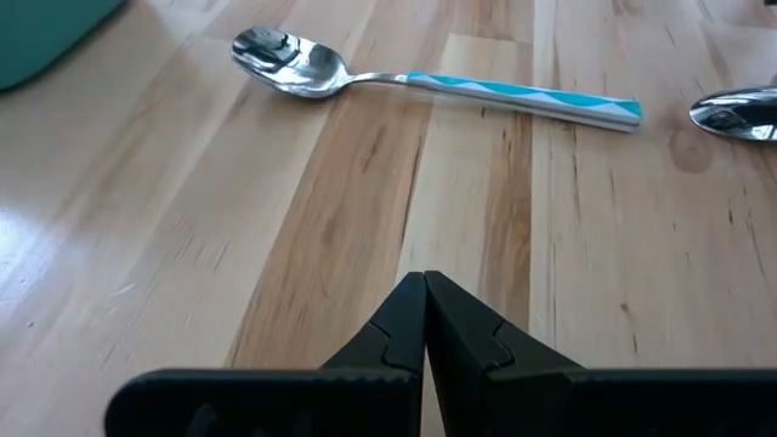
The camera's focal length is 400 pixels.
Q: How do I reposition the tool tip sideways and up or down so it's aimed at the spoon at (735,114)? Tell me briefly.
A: Move 13.4 centimeters right and 4.2 centimeters up.
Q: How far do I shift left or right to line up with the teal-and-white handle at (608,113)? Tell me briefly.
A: Probably 8.0 centimeters right.
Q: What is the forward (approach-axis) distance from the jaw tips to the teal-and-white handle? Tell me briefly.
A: 7.2 centimeters ahead.
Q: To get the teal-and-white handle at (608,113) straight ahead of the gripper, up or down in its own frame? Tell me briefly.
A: Move up.
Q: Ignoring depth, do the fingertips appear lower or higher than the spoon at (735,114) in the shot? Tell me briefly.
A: The fingertips are lower in the shot.
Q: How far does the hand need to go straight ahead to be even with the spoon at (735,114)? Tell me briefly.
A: Still 7.3 centimeters.
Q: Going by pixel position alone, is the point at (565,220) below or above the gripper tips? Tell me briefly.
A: The point at (565,220) appears above the gripper tips in the frame.
